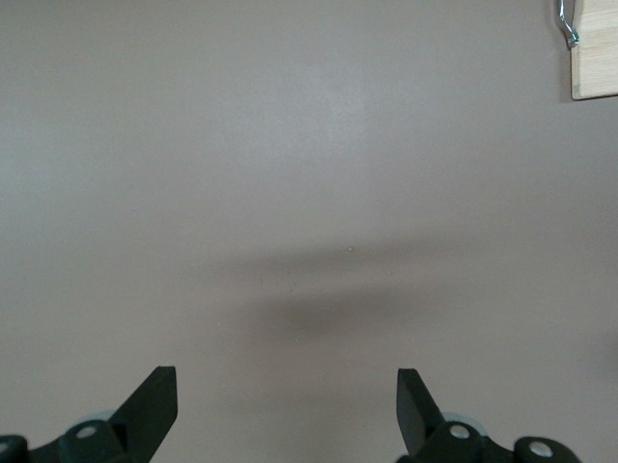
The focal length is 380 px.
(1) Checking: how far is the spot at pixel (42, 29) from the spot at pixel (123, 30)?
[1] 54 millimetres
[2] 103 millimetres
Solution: [2] 103 millimetres
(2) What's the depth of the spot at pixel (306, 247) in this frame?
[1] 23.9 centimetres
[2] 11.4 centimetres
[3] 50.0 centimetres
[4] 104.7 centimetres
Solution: [3] 50.0 centimetres
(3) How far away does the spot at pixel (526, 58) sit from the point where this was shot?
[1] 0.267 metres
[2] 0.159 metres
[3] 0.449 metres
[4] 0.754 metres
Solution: [3] 0.449 metres
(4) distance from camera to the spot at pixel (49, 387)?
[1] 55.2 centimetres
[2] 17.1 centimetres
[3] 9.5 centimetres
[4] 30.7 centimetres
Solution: [1] 55.2 centimetres
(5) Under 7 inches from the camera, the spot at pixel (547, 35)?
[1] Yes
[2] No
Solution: [2] No
